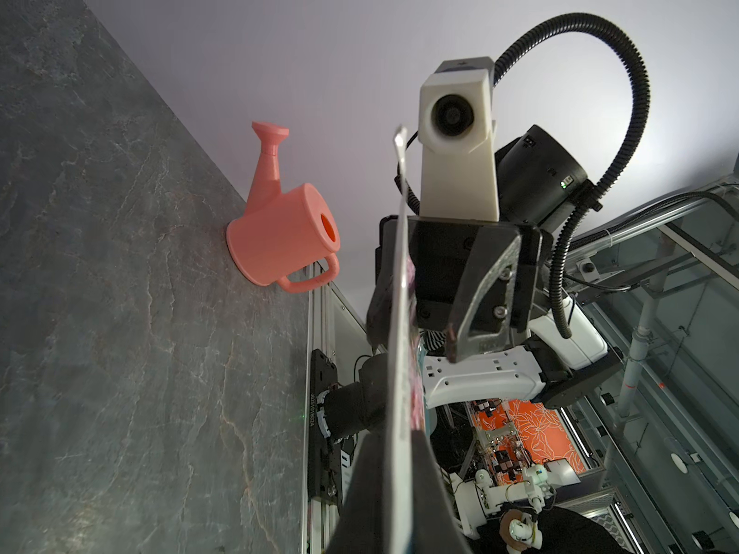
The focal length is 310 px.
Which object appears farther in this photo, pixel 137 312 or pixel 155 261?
pixel 155 261

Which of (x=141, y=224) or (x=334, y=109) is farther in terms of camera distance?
(x=334, y=109)

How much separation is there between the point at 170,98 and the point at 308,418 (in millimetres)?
433

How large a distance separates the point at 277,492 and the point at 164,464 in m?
0.13

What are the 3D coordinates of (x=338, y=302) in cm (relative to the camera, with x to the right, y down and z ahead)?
(-6.7, 5.3, 70.6)

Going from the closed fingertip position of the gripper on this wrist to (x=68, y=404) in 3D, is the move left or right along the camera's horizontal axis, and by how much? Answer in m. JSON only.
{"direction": "left", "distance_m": 0.186}

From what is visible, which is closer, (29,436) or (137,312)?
(29,436)

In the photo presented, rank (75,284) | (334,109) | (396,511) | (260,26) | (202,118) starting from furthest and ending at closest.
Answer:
1. (334,109)
2. (202,118)
3. (260,26)
4. (75,284)
5. (396,511)

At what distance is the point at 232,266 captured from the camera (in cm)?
39.7

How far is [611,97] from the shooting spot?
52.9 cm

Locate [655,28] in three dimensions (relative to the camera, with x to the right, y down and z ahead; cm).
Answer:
(45.9, -37.4, 47.0)

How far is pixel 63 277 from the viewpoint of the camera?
0.22 m

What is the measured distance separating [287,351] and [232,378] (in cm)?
11.6

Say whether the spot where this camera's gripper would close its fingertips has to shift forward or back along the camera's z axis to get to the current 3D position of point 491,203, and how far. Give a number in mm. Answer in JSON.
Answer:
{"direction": "forward", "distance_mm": 67}

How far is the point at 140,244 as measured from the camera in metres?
0.29

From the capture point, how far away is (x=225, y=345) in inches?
13.25

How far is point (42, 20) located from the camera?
0.921ft

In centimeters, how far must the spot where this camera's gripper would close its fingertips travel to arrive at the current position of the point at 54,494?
20.2

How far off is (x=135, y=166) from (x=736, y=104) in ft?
3.25

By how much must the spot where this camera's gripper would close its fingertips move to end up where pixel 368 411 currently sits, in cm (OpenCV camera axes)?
(-0.5, 11.2, 30.8)

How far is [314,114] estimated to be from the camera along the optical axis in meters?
0.48

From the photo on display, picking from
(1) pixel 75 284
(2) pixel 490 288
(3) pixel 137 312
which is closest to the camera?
(2) pixel 490 288

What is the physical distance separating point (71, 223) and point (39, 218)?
0.02 meters

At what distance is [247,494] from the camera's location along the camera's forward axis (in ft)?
0.95

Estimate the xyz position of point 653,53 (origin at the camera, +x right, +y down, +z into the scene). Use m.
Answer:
(0.475, -0.351, 0.490)

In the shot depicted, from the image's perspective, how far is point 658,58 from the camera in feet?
1.63
